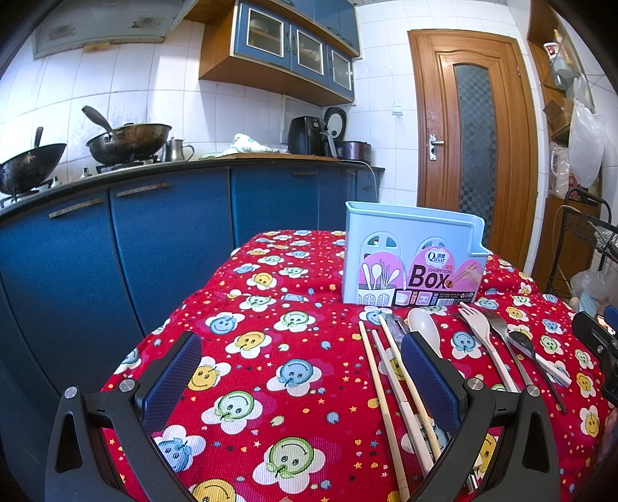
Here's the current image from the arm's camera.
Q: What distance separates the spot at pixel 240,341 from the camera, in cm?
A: about 20.5 centimeters
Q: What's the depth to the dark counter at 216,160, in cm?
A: about 62.1 centimeters
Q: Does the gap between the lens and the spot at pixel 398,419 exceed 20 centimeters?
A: no
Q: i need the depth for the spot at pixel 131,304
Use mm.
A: about 525 millimeters
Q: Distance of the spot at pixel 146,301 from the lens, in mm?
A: about 559 millimeters
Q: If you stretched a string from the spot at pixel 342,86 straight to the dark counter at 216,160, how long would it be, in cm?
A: about 128.1 centimeters
